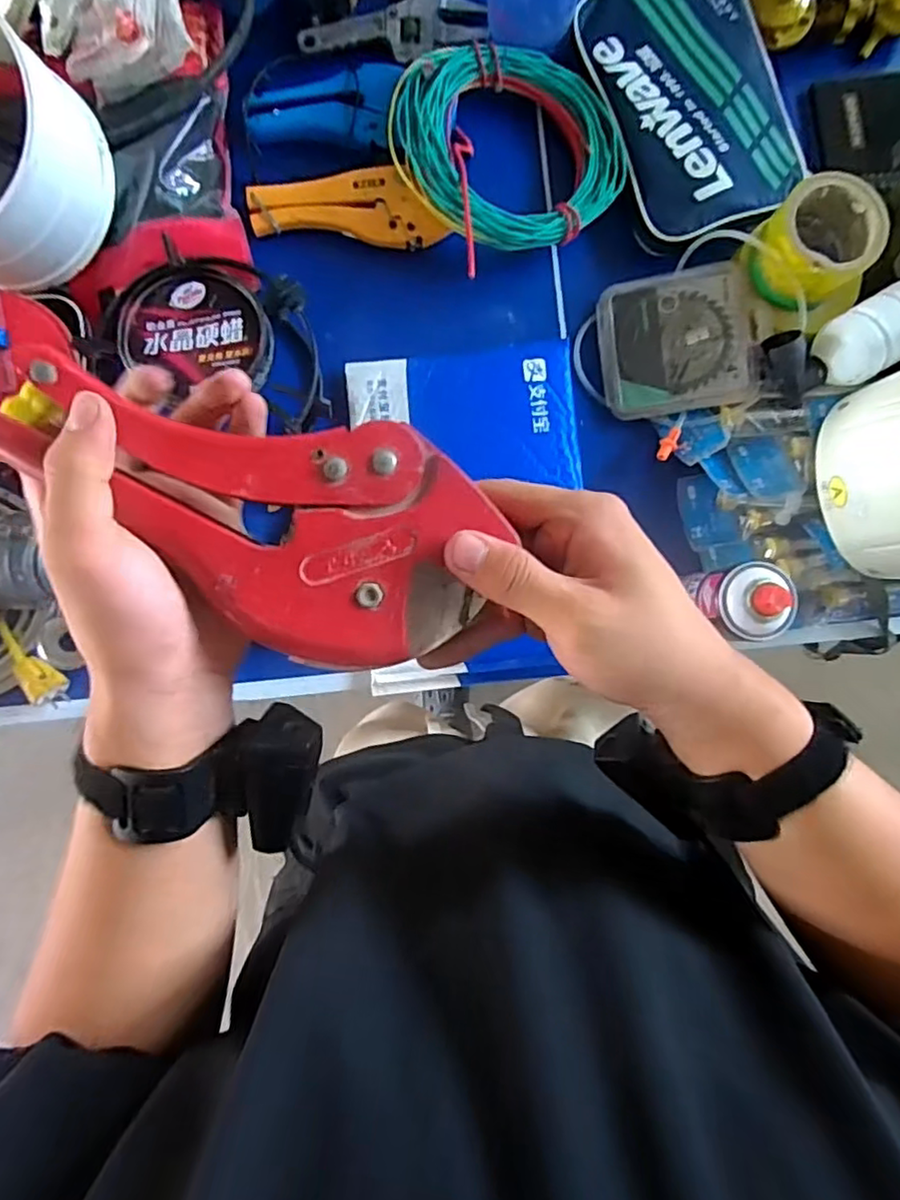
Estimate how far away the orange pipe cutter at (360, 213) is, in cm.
64.5
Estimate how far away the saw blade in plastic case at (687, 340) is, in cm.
64.7
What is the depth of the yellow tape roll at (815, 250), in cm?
60.6
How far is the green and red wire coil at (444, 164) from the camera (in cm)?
62.2
